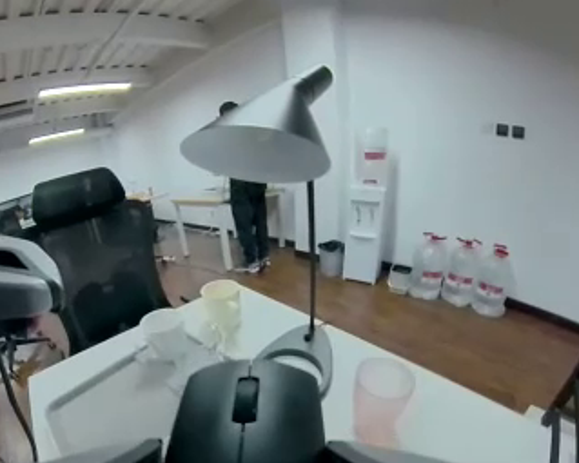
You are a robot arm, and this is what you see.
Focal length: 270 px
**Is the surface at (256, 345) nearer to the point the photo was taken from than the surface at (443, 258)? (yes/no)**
Yes

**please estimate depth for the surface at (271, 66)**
281 cm

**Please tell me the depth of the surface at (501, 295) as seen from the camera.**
174 cm

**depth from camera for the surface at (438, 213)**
210 cm

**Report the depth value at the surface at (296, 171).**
29 cm

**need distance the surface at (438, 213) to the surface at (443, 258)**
35 cm

